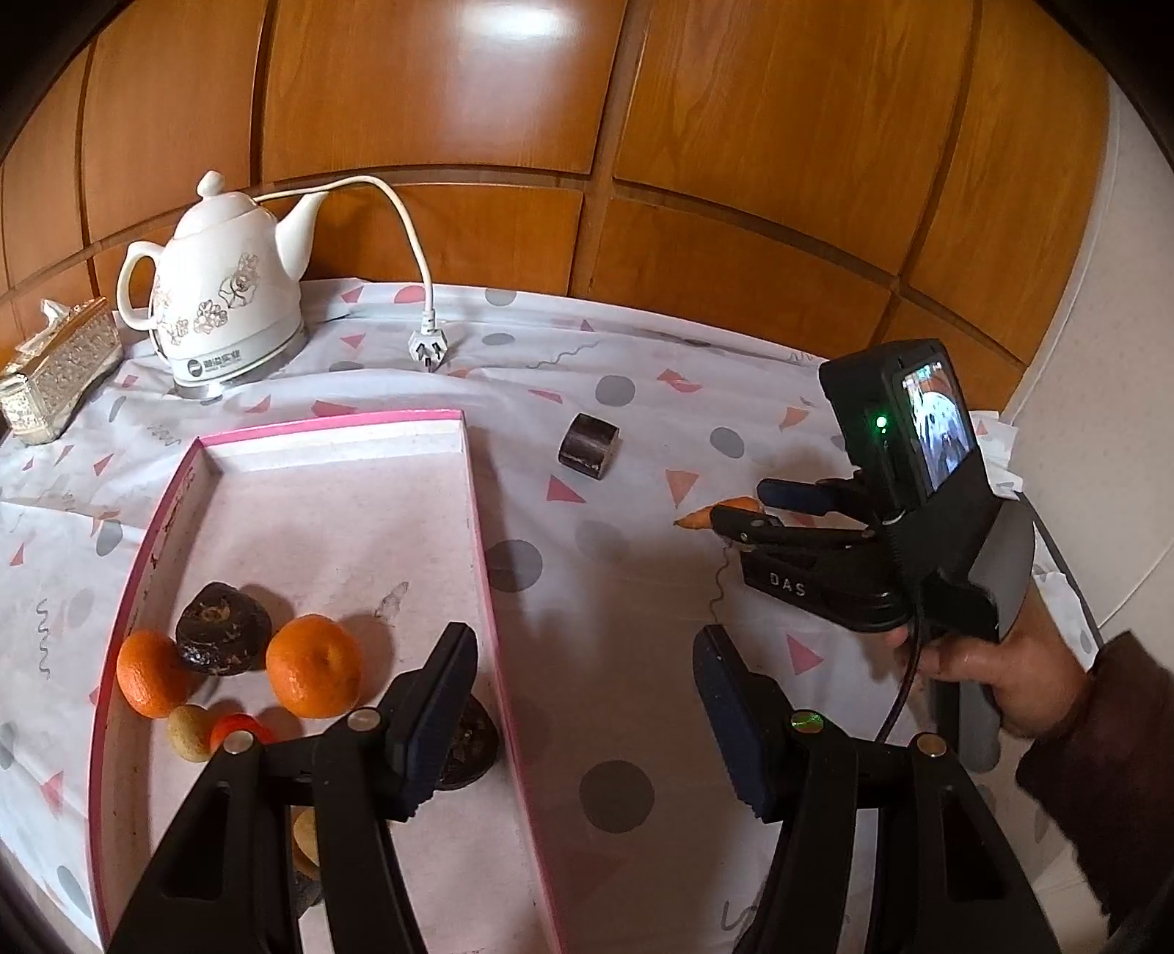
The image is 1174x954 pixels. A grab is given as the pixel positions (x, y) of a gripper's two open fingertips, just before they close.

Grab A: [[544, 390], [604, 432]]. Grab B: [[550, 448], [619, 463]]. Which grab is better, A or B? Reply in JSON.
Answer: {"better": "B", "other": "misses"}

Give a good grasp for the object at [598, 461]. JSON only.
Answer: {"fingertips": [[530, 464], [633, 454]]}

